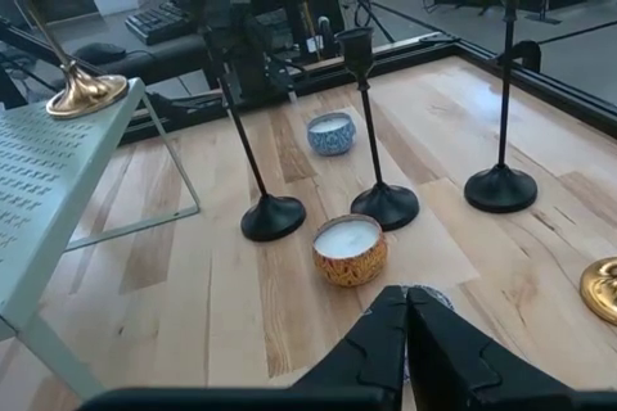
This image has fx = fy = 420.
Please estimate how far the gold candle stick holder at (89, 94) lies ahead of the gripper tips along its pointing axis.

Approximately 10.1 inches.

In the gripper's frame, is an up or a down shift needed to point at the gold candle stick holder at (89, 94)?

You'd move up.

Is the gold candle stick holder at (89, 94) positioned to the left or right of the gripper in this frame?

The answer is left.

